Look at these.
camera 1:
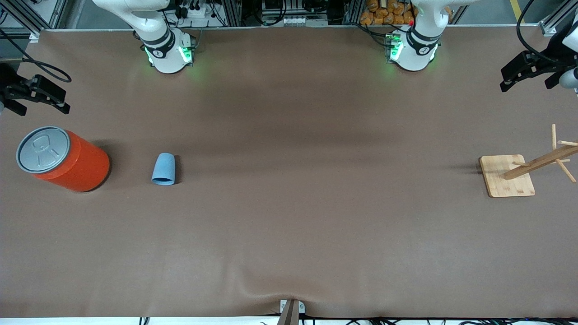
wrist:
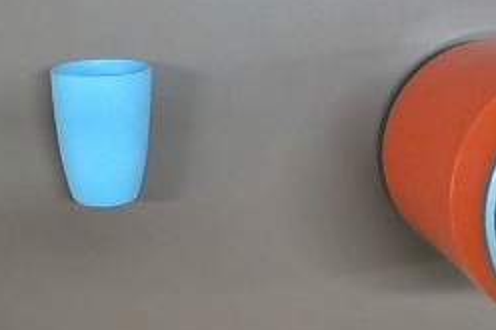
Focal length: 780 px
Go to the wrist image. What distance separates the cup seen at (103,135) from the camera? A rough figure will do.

about 57 cm

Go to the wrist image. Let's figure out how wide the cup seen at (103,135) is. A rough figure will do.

about 7 cm

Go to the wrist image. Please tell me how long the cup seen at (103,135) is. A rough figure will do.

about 12 cm

